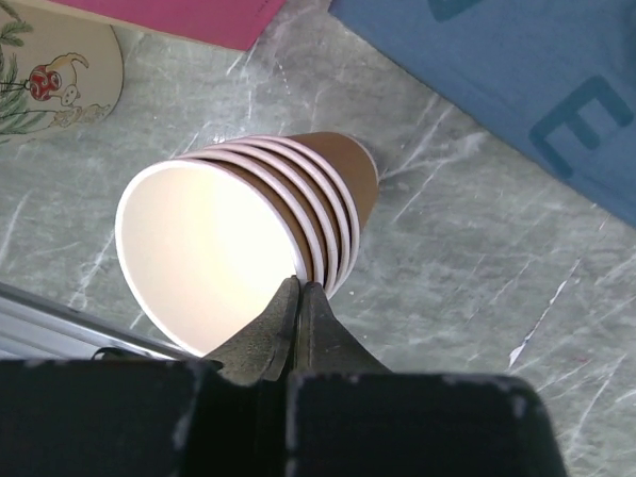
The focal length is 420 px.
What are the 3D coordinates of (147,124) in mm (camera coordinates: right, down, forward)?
(-130, -87, 317)

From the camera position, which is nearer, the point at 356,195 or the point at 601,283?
the point at 356,195

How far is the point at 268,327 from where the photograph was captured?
9.8cm

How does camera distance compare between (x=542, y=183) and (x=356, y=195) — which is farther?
(x=542, y=183)

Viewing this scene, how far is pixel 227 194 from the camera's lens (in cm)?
18.9

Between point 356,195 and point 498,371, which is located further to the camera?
point 498,371

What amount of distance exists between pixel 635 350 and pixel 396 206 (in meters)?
0.230

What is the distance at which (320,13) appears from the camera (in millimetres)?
271

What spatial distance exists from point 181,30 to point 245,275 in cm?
11.2

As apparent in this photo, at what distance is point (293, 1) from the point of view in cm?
27.1

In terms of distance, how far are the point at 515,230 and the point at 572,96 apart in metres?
0.098

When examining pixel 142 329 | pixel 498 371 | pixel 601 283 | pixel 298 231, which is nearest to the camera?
pixel 298 231

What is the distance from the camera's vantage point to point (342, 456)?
3.0cm

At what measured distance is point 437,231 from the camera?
1.038 feet

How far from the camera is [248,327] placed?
0.099 m

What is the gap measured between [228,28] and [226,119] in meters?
0.091

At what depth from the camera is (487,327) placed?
34.2 cm

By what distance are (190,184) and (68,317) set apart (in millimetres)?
310

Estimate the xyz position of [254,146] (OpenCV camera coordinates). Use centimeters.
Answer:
(-2.6, -3.7, 16.8)

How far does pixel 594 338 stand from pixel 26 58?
43.2cm

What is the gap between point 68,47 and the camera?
9.72 inches

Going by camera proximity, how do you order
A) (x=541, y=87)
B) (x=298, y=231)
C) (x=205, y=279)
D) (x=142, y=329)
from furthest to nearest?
(x=142, y=329), (x=541, y=87), (x=205, y=279), (x=298, y=231)

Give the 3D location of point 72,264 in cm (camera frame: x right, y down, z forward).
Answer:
(-22.2, 2.4, 37.7)
